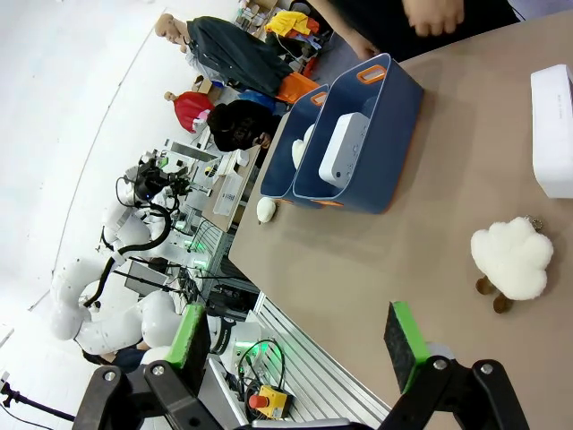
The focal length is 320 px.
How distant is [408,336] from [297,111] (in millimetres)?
797

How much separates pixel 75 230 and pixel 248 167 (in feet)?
10.60

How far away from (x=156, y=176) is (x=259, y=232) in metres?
0.37

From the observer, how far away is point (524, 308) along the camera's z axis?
0.26 metres

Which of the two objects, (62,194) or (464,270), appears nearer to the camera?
(464,270)

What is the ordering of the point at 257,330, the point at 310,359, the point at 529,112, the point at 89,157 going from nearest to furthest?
the point at 529,112
the point at 310,359
the point at 257,330
the point at 89,157

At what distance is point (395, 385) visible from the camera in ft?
1.22

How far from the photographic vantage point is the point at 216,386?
109.9cm

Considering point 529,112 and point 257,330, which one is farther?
point 257,330

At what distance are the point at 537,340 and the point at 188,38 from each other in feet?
7.37

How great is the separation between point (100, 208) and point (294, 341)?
4092mm

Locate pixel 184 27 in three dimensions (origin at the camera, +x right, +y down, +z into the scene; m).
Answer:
(-0.661, -1.254, 1.763)

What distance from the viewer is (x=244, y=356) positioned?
1.00 meters

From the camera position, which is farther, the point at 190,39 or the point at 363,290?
the point at 190,39

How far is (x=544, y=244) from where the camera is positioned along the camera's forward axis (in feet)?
0.77

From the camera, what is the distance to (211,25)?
65.66 inches

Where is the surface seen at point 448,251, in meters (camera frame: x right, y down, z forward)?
(0.208, 0.039, 0.382)

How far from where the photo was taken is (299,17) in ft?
9.14

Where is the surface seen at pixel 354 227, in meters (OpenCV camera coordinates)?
(0.124, 0.012, 0.582)

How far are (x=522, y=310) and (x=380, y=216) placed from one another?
0.967 feet

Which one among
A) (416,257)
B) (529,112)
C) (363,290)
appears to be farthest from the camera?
(363,290)

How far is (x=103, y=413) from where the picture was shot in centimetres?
6.9

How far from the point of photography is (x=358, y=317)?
487 millimetres
